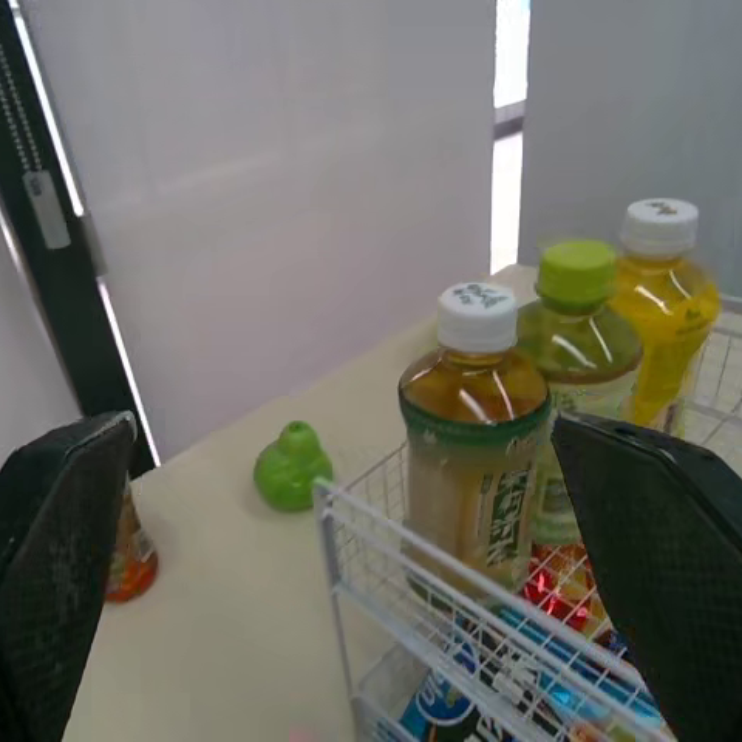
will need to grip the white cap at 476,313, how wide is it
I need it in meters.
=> approx. 0.028 m
